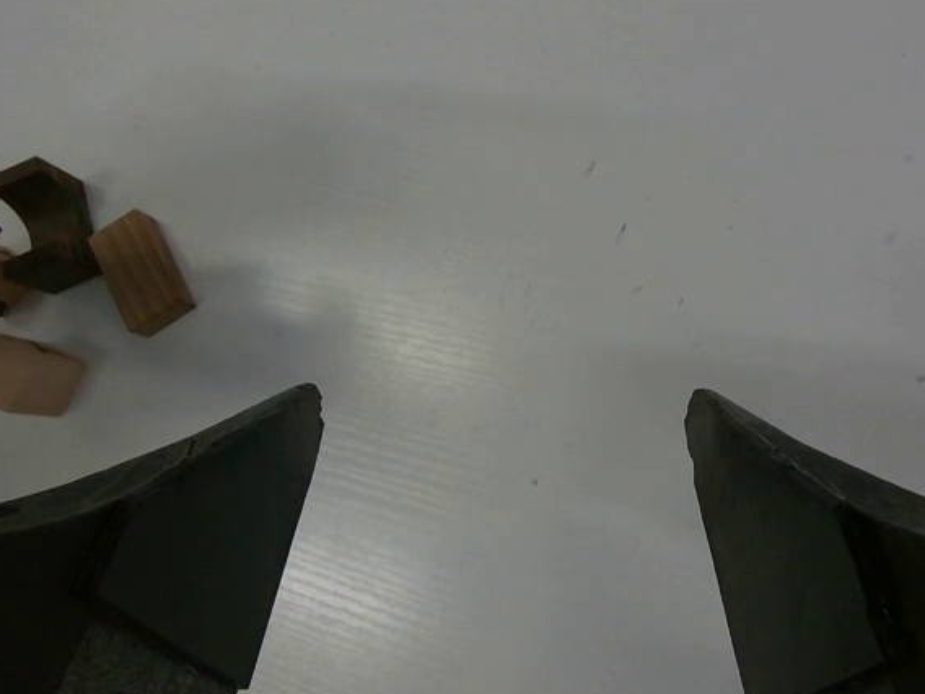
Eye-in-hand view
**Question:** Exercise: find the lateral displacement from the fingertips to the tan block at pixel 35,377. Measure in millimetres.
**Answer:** left: 226 mm

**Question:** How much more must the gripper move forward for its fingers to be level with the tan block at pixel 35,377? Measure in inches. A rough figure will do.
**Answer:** approximately 3 in

